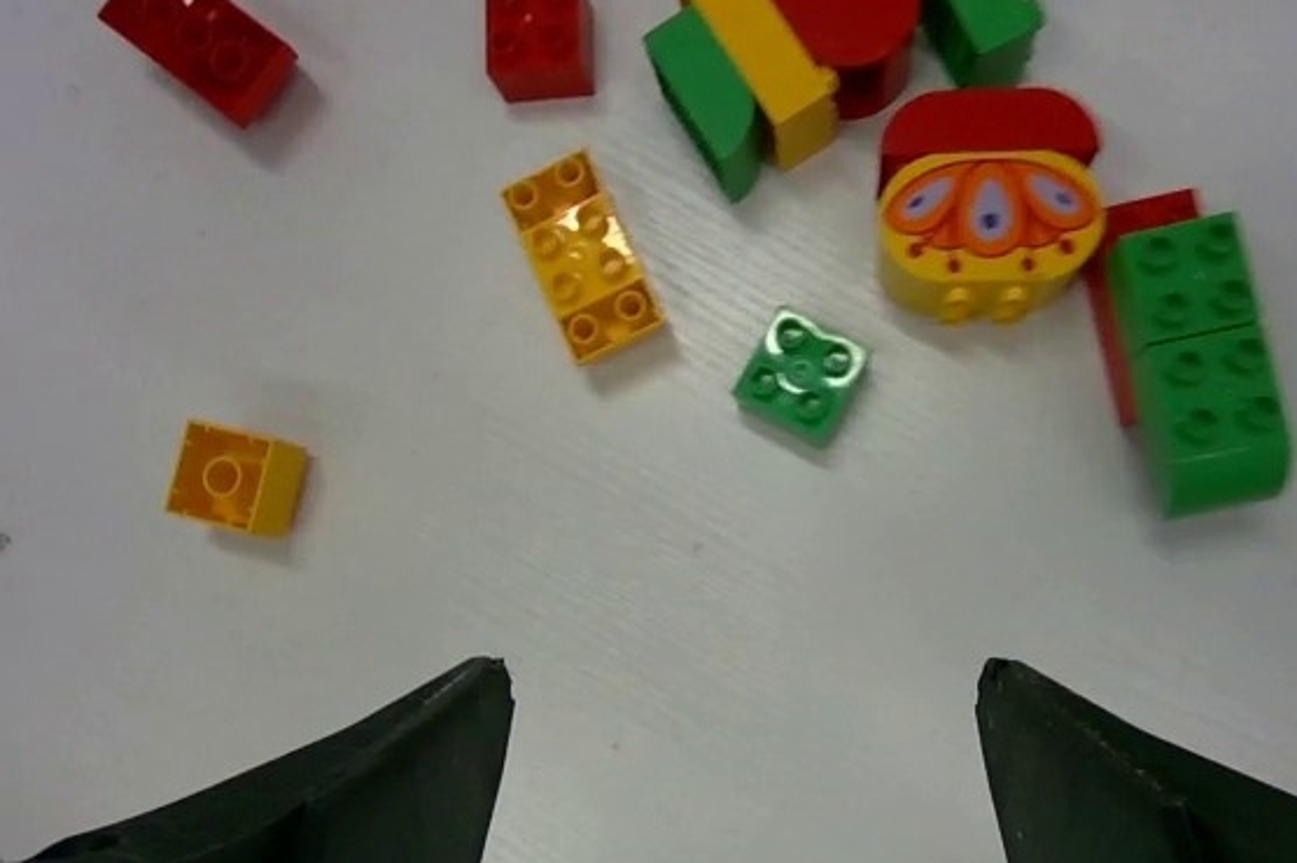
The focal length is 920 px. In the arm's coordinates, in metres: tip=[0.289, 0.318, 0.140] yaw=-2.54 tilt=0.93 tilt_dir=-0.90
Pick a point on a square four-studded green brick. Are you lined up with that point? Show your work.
Square four-studded green brick: at (805, 369)
Where the gripper would land if lowered vertically: (788, 649)
Offset right in the image ~ 0.007 m
Offset up in the image ~ 0.084 m
Image right, in the arm's axes = (cos(yaw), sin(yaw)) = (cos(-2.54), sin(-2.54)) = (-0.824, -0.566)
Image up, in the arm's axes = (-sin(yaw), cos(yaw)) = (0.566, -0.824)
Move = offset right * image right + offset up * image up = 0.007 * (-0.824, -0.566) + 0.084 * (0.566, -0.824) = (0.042, -0.073) m
New position = tip + move = (0.289, 0.318) + (0.042, -0.073) = (0.331, 0.245) m
Length of the move = sqrt(0.042**2 + (-0.073)**2) = 0.084 m
Lined up (within 0.02 m)? 0.084 >= 0.02, so no
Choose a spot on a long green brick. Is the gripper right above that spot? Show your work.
Long green brick: at (707, 94)
Where the gripper would land if lowered vertically: (788, 649)
Offset right in the image ~ -0.021 m
Offset up in the image ~ 0.165 m
Image right, in the arm's axes = (cos(yaw), sin(yaw)) = (cos(-2.54), sin(-2.54)) = (-0.824, -0.566)
Image up, in the arm's axes = (-sin(yaw), cos(yaw)) = (0.566, -0.824)
Move = offset right * image right + offset up * image up = -0.021 * (-0.824, -0.566) + 0.165 * (0.566, -0.824) = (0.111, -0.124) m
New position = tip + move = (0.289, 0.318) + (0.111, -0.124) = (0.400, 0.194) m
Length of the move = sqrt(0.111**2 + (-0.124)**2) = 0.166 m
Lined up (within 0.02 m)? 0.166 >= 0.02, so no
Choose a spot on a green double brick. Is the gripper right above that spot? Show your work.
Green double brick: at (1216, 432)
Where the gripper would land if lowered vertically: (788, 649)
Offset right in the image ~ 0.116 m
Offset up in the image ~ 0.059 m
Image right, in the arm's axes = (cos(yaw), sin(yaw)) = (cos(-2.54), sin(-2.54)) = (-0.824, -0.566)
Image up, in the arm's axes = (-sin(yaw), cos(yaw)) = (0.566, -0.824)
Move = offset right * image right + offset up * image up = 0.116 * (-0.824, -0.566) + 0.059 * (0.566, -0.824) = (-0.062, -0.114) m
New position = tip + move = (0.289, 0.318) + (-0.062, -0.114) = (0.227, 0.204) m
Length of the move = sqrt((-0.062)**2 + (-0.114)**2) = 0.130 m
Lined up (within 0.02 m)? 0.130 >= 0.02, so no
